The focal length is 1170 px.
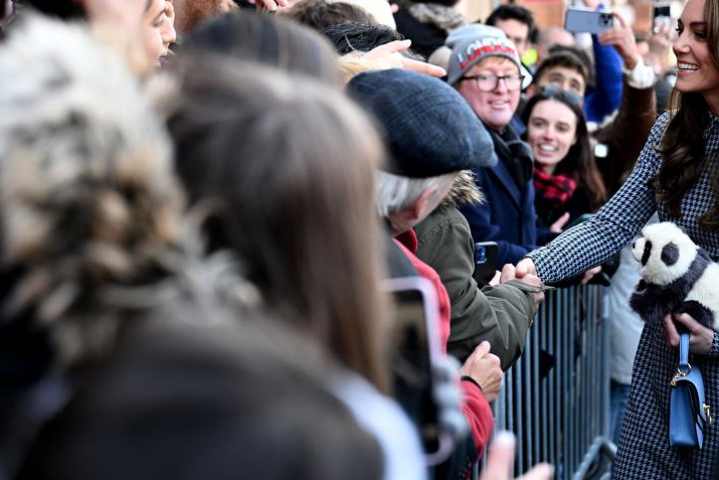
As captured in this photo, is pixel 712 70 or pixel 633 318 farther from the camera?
pixel 633 318

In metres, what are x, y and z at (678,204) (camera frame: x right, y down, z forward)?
(1.09, -0.12, 3.96)

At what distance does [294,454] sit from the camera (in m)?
1.18

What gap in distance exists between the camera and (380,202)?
251 cm

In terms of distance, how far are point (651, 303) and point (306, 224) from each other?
2650 mm

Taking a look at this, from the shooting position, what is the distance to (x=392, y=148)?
2.38 metres

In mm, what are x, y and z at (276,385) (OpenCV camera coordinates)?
(-86, 151, 1216)

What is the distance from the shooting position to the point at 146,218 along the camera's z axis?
1.30m

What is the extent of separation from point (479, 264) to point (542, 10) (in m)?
28.2

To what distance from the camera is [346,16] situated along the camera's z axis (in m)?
3.99

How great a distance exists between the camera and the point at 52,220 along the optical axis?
1.27 m

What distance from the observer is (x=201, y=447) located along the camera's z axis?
45.8 inches

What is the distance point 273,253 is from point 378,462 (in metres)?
0.27

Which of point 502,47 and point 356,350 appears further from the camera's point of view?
point 502,47

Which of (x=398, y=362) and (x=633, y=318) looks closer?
(x=398, y=362)

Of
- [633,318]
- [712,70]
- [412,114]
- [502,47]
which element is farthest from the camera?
[633,318]

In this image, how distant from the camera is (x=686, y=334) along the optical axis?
12.2 ft

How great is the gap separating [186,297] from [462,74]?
13.1 feet

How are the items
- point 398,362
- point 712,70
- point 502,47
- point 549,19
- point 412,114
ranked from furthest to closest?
1. point 549,19
2. point 502,47
3. point 712,70
4. point 412,114
5. point 398,362

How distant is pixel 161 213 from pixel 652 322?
2.83m

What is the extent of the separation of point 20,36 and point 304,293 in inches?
18.3

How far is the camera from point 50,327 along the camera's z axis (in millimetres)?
1276

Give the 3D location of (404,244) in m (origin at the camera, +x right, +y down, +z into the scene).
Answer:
(0.11, 0.01, 2.81)
